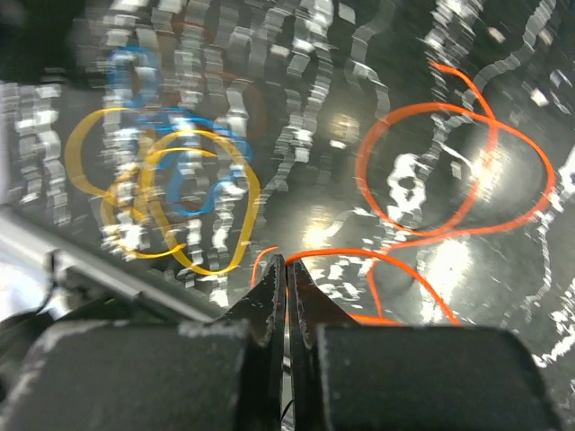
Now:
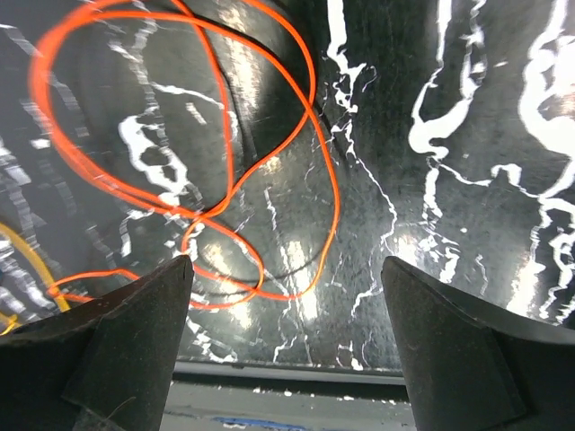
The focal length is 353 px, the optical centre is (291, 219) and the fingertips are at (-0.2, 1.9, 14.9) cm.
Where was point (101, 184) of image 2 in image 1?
[353, 182]
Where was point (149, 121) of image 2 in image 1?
[423, 162]
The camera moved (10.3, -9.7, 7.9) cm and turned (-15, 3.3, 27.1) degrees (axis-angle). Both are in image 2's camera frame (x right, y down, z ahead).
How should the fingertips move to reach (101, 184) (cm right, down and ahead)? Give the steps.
Same point in image 1: (353, 182)
Lens distortion: small
Without the rotation = (353, 182) rotated by (15, -3.3, -27.1) degrees = (289, 66)
Disparity in x = 289 - 101 = 188 px
Pixels from centre = 289 - 291 = -2 px
Depth = (focal length · move right - pixels from centre · move ahead) / disparity = (353 · 10.3 - (-2) · 7.9) / 188 = (3635.9 - (-15.8)) / 188 = 3651.7 / 188 = 19.4 cm
Right of the camera = (x - centre x) · depth / focal length = (101 - 291) · 19.4 / 353 = -10.4 cm
Down from the camera = (y - centre y) · depth / focal length = (184 - 219) · 19.4 / 353 = -1.9 cm
From the fingertips = (right, down, depth) - fingertips = (-10.4, -1.9, 19.4) - (-0.2, 1.9, 14.9) = (-10.2, -3.8, 4.5) cm
If I closed now, would that point be between the fingertips? no
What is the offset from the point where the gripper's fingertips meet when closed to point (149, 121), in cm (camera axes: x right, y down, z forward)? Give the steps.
Same point in image 1: (423, 162)
Lens distortion: small
Without the rotation = (423, 162) rotated by (15, -3.3, -27.1) degrees = (347, 10)
Disparity in x = 347 - 149 = 198 px
Pixels from centre = 347 - 291 = 56 px
Depth = (focal length · move right - pixels from centre · move ahead) / disparity = (353 · 10.3 - 56 · 7.9) / 198 = (3635.9 - 442.4) / 198 = 3193.5 / 198 = 16.1 cm
Right of the camera = (x - centre x) · depth / focal length = (149 - 291) · 16.1 / 353 = -6.5 cm
Down from the camera = (y - centre y) · depth / focal length = (121 - 219) · 16.1 / 353 = -4.5 cm
From the fingertips = (right, down, depth) - fingertips = (-6.5, -4.5, 16.1) - (-0.2, 1.9, 14.9) = (-6.3, -6.4, 1.2) cm
If I closed now, would that point be between the fingertips? no
